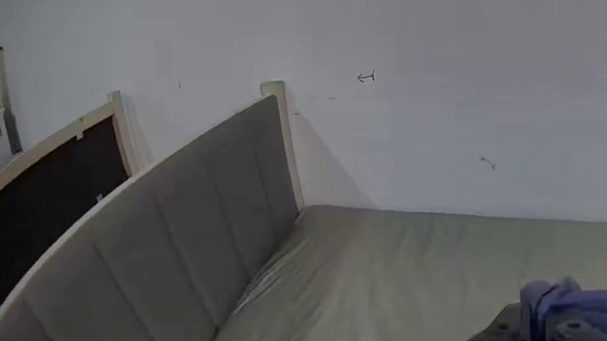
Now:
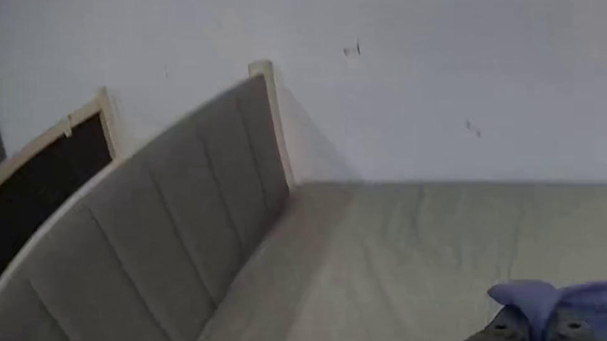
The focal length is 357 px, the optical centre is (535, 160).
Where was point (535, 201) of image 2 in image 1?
[547, 239]
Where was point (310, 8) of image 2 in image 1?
[324, 29]
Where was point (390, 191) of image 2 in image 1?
[400, 219]
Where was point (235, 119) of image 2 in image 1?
[245, 139]
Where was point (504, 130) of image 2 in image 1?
[519, 164]
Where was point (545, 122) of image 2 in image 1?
[562, 158]
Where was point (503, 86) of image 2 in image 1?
[521, 120]
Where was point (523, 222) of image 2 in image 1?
[534, 262]
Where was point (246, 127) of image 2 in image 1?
[255, 149]
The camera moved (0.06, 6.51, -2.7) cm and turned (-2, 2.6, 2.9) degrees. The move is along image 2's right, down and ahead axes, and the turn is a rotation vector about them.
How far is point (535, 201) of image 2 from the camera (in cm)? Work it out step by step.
In image 1: (547, 239)
Lens distortion: small
Without the rotation = (547, 239) rotated by (2, -2.6, -2.9) degrees = (534, 226)
Shift in y = 226 - 201 = 25 px
Pixels from centre = 226 - 160 = 66 px
Depth = (focal length · move down - pixels from centre · move ahead) / shift = (357 · 6.51 - 66 · (-2.7)) / 25 = (2324.07 - (-178.2)) / 25 = 2502.27 / 25 = 100.1 cm
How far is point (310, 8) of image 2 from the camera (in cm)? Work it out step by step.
In image 1: (324, 29)
Lens distortion: too large to triangulate
Estimated depth ≈ 76.2 cm
